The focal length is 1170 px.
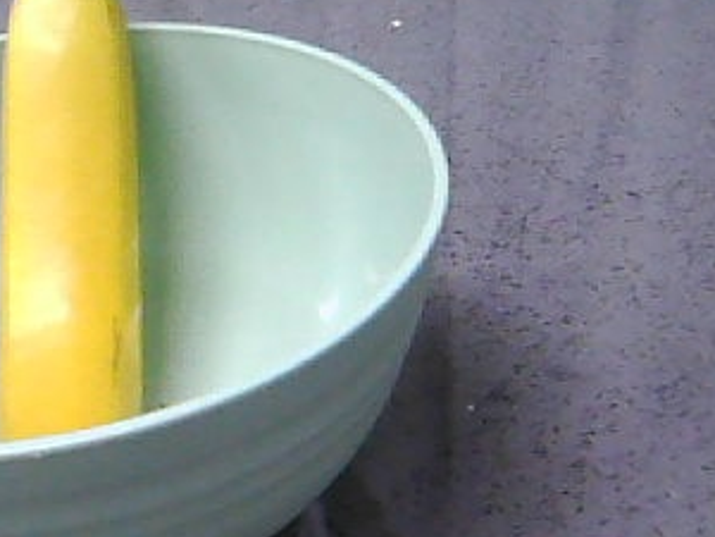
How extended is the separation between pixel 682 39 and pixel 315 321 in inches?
12.27

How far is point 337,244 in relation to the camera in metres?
0.351

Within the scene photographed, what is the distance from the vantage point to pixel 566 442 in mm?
350

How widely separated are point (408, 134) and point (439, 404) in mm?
95

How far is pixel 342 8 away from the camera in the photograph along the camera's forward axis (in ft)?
2.088

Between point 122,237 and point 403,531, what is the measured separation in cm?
11.3

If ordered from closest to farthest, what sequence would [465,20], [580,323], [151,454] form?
[151,454] < [580,323] < [465,20]

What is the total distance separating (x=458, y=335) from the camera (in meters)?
0.394

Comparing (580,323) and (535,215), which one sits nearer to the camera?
(580,323)

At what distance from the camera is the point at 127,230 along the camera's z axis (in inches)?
13.05

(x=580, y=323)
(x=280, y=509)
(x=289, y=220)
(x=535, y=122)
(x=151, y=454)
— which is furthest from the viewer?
(x=535, y=122)

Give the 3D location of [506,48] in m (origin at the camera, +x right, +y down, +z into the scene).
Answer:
(0.072, -0.107, 0.586)

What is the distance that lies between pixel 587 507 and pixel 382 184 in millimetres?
105

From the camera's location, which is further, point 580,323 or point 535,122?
point 535,122

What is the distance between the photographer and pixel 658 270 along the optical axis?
0.423 m

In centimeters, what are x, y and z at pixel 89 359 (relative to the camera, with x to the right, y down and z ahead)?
(-7.0, 2.4, 30.3)

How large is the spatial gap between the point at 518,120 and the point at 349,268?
201 mm

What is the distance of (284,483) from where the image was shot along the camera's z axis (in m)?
0.258

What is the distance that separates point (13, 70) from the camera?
33.6 cm

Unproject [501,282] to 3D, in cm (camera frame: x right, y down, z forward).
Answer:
(5.1, 0.5, 41.9)

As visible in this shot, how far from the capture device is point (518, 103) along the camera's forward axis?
0.536 m

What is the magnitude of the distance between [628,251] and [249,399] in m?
0.239

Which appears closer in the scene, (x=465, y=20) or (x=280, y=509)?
(x=280, y=509)
